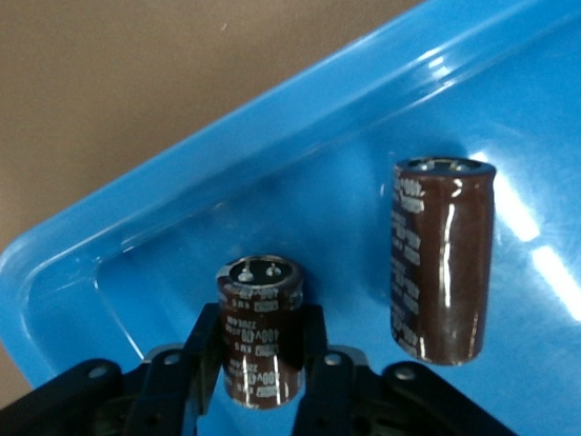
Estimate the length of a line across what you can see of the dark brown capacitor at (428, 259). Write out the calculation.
Real span ≈ 2.8 cm
Opposite edges: (392, 258), (489, 262)
Span in the image = sqrt((489 - 392)^2 + (262 - 258)^2) = 97 px
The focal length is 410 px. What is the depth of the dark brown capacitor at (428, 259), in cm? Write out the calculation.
Depth = focal length * real span / span in the image = 410 * 2.8 / 97 = 11.8 cm
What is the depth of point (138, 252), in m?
0.163
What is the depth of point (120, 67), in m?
0.148
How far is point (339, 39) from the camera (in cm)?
13.5
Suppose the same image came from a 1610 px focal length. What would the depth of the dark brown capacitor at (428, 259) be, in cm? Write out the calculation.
Depth = focal length * real span / span in the image = 1610 * 2.8 / 97 = 46.5 cm
